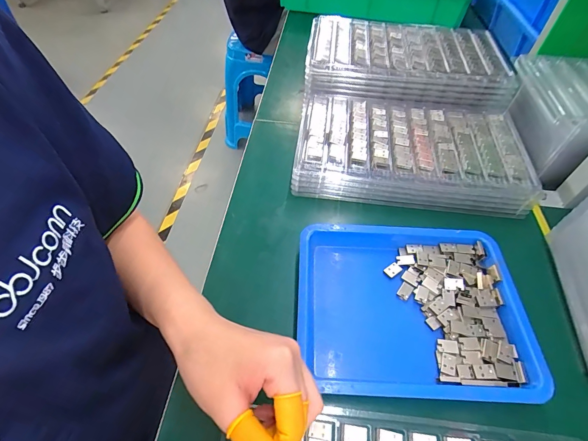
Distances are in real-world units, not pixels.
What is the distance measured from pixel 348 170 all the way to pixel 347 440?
0.906 feet

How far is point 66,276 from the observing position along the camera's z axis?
203mm

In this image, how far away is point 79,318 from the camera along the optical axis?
0.682ft

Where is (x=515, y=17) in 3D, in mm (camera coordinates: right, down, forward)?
(412, -378, 616)

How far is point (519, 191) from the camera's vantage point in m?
0.393

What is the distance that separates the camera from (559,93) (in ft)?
1.611

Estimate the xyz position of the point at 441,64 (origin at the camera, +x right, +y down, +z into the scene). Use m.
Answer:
(0.213, -0.226, 0.479)

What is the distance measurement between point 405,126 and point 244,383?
387 mm

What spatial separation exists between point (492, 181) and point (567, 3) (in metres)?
0.276

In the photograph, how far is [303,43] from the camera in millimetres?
706

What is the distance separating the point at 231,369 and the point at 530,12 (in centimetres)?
76.1

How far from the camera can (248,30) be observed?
1.223 m

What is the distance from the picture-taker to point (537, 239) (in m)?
0.408

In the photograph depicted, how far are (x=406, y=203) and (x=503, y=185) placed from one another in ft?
0.368

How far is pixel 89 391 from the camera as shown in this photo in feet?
0.693

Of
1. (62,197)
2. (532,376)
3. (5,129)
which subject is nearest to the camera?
(5,129)

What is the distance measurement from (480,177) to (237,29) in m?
1.180

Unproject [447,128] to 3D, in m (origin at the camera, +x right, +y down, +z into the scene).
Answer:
(0.209, -0.126, 0.452)

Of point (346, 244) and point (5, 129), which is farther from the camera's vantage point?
point (346, 244)

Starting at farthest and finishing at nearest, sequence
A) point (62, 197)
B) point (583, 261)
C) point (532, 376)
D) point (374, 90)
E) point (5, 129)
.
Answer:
1. point (374, 90)
2. point (583, 261)
3. point (532, 376)
4. point (62, 197)
5. point (5, 129)

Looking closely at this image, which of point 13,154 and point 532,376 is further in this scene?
point 532,376

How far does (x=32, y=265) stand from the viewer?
183 millimetres

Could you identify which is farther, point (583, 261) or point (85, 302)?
point (583, 261)
